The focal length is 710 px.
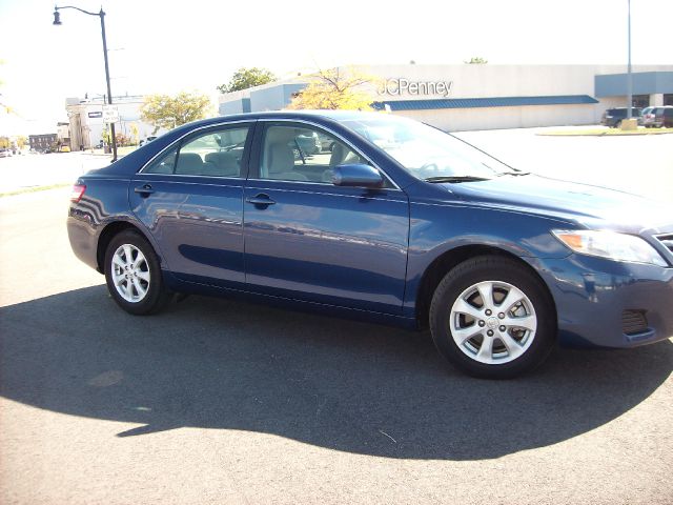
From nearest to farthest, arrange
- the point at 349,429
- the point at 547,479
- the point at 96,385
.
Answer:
the point at 547,479 → the point at 349,429 → the point at 96,385

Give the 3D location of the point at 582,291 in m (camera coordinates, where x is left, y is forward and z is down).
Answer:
(-1.41, 4.08, 0.23)

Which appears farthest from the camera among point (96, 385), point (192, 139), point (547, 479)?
point (192, 139)

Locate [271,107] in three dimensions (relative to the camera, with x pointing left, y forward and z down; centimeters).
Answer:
(637, 7006, -1424)

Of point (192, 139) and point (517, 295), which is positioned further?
point (192, 139)

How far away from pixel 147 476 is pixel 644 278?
2882mm

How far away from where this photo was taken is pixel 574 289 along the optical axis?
410cm

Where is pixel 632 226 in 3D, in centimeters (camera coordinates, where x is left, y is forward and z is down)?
(-175, 421, -15)

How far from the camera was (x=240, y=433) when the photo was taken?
383 cm

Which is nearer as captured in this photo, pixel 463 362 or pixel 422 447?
pixel 422 447

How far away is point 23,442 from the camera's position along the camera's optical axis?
3.83 meters

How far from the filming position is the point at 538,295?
13.9 ft

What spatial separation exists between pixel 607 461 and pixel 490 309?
1232mm

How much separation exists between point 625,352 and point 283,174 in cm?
272

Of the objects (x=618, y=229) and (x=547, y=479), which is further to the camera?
(x=618, y=229)

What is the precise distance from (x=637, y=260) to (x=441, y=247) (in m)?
1.14

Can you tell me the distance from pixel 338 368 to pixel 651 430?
6.46 ft

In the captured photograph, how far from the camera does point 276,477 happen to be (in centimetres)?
335

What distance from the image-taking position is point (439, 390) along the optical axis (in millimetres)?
4340

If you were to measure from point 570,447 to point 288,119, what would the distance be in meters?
3.13

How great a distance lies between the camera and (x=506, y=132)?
6519 cm

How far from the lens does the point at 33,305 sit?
22.3 ft

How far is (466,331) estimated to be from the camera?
443 centimetres
